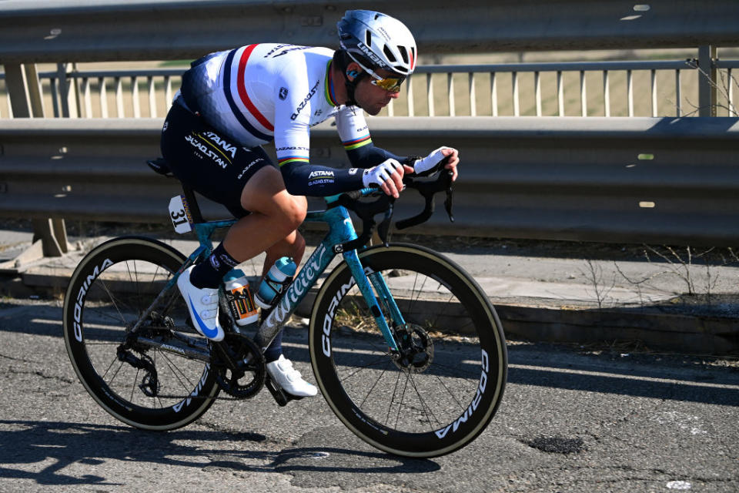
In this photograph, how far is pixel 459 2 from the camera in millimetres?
11156

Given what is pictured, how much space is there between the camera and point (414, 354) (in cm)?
803

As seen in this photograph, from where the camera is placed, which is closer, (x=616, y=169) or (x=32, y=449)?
(x=32, y=449)

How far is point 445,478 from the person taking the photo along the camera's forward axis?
25.9ft

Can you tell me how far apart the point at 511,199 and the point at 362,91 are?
3539 mm

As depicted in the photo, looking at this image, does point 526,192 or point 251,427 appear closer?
point 251,427

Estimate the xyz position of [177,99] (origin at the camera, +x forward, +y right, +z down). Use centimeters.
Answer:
(886, -89, -68)

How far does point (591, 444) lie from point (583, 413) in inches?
28.2

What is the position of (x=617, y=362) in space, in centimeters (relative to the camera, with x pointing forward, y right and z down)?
(1030, 134, 62)

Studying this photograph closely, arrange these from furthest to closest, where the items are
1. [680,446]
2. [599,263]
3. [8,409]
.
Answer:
[599,263], [8,409], [680,446]

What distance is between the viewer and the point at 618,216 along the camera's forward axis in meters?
10.8

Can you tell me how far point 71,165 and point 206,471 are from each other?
550cm

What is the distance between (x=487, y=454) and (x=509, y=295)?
3.41 meters

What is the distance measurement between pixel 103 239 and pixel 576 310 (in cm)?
568

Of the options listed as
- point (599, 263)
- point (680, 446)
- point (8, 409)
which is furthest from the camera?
point (599, 263)

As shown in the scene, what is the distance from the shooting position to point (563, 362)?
1042 cm

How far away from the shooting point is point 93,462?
8437mm

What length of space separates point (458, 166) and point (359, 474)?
3922mm

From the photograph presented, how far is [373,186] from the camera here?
7.41 m

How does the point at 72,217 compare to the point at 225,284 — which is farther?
the point at 72,217

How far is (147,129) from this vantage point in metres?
12.8

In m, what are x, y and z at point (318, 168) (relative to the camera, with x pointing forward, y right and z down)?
(7.62, -0.20, -0.31)

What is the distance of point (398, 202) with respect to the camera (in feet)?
39.2
